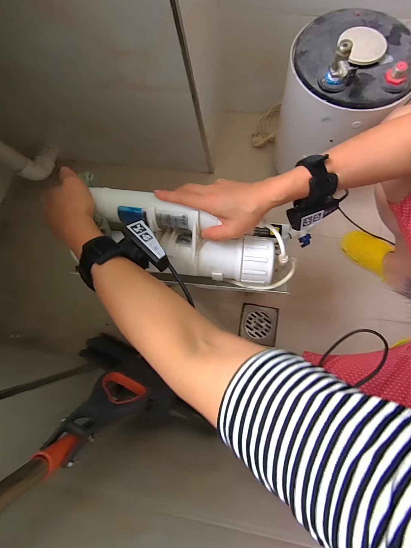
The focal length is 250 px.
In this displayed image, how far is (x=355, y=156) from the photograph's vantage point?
0.858 ft

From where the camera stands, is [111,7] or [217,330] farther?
[111,7]

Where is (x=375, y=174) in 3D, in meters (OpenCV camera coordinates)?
(0.214, -0.125, 0.277)

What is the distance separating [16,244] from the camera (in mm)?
873

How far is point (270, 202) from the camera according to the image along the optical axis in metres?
0.291

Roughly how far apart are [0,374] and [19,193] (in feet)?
1.963

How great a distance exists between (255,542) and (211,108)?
1.030 metres

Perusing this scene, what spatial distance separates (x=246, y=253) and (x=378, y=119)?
0.362 m

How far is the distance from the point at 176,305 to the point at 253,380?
0.111 meters

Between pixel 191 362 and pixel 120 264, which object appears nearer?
pixel 191 362

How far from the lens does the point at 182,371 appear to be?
209 mm

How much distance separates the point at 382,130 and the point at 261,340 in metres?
0.559

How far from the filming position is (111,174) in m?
0.870

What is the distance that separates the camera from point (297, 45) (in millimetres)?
410

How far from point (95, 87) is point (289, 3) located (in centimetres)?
50.1

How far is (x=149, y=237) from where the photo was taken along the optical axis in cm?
32.2

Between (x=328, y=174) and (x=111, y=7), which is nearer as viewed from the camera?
(x=328, y=174)

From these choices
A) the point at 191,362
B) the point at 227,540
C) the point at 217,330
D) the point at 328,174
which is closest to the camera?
the point at 191,362

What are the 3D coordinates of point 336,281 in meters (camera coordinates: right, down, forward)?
(0.378, 0.016, 0.677)

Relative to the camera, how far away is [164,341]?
224mm

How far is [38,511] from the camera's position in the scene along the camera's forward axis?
37.1 cm

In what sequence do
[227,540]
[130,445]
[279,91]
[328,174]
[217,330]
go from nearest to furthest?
1. [217,330]
2. [328,174]
3. [227,540]
4. [130,445]
5. [279,91]

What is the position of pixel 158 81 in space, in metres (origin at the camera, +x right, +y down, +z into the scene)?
(-0.091, -0.395, 0.484)
